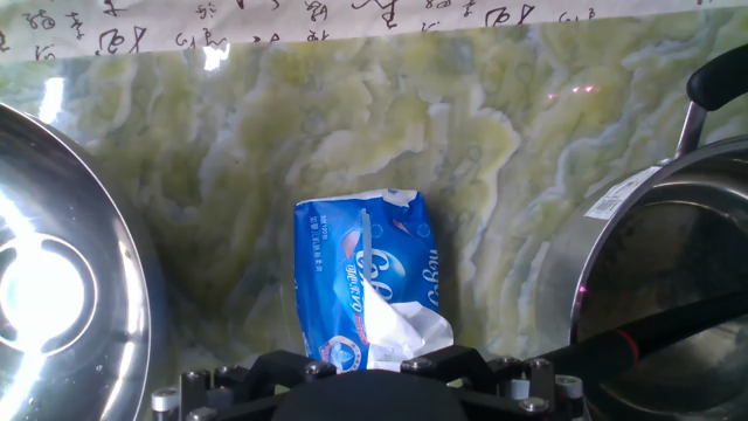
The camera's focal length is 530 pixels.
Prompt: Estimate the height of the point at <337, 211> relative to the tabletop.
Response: 4.1cm.

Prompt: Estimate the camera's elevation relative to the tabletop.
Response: 42.4cm.

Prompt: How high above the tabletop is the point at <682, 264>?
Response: 1.5cm.

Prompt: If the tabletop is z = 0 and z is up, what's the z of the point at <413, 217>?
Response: 3.2cm.

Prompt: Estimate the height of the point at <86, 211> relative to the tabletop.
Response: 2.9cm.

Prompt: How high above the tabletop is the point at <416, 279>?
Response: 3.4cm.

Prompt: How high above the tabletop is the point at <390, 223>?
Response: 4.4cm.

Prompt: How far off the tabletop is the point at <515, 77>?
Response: 0.0cm.

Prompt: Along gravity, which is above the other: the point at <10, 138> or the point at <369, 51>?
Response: The point at <10, 138>.

